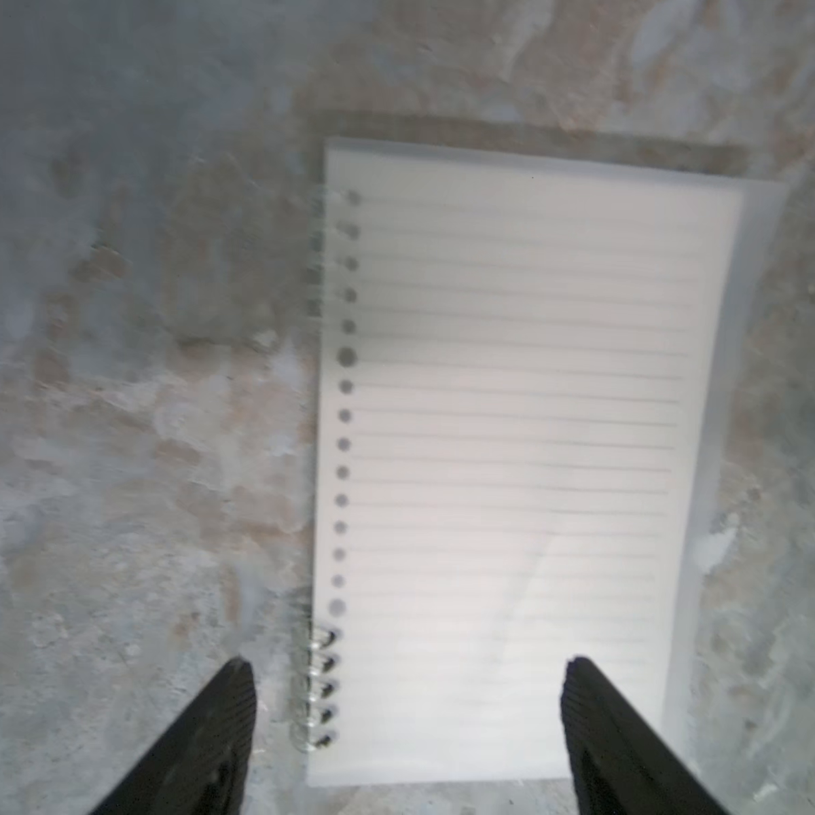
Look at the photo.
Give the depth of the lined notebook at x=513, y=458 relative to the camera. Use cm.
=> approx. 17.4 centimetres
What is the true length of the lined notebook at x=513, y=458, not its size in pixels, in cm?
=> approx. 23.3 centimetres
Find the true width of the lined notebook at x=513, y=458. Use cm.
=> approx. 15.6 centimetres
